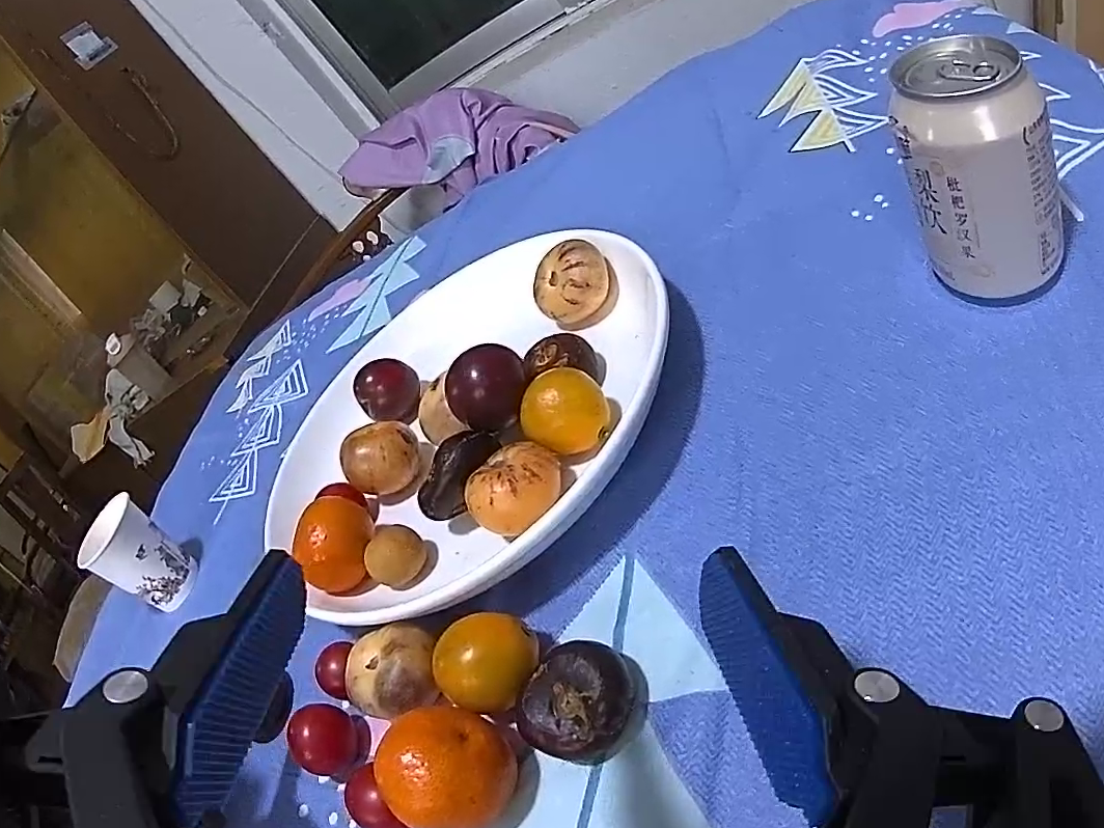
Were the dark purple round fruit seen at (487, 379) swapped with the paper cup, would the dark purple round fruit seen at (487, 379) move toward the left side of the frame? Yes
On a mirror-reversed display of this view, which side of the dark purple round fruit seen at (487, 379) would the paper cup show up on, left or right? Right
